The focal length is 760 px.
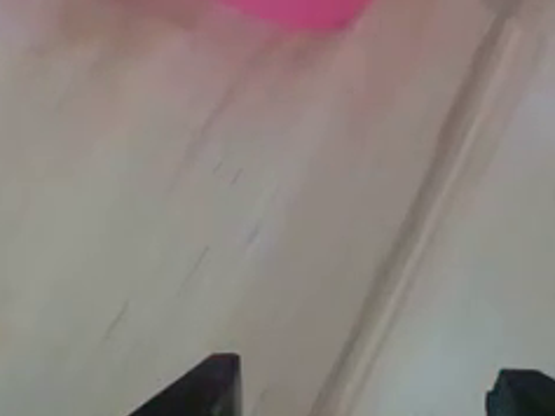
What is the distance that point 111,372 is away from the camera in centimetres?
17.9

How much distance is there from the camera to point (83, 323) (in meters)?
0.182

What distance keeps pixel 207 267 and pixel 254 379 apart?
3.0 centimetres

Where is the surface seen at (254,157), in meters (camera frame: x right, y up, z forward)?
(-0.006, 0.013, 0.196)

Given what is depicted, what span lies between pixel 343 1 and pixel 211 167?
0.052 m

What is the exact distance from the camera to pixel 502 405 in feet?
0.325

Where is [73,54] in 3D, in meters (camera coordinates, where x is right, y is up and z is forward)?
(-0.053, 0.040, 0.203)

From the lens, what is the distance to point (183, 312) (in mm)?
183

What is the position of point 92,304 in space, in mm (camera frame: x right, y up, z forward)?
(-45, -24, 183)

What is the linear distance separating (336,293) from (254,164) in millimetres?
39

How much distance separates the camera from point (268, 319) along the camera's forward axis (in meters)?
0.183

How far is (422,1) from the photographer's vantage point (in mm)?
211

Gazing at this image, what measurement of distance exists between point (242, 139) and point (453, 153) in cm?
5.5

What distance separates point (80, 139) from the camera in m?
0.196

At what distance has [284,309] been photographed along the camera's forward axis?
0.604ft

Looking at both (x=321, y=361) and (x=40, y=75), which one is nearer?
(x=321, y=361)

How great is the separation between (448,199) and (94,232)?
0.089 metres

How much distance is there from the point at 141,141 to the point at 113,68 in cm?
2.2

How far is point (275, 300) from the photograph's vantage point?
0.185 m
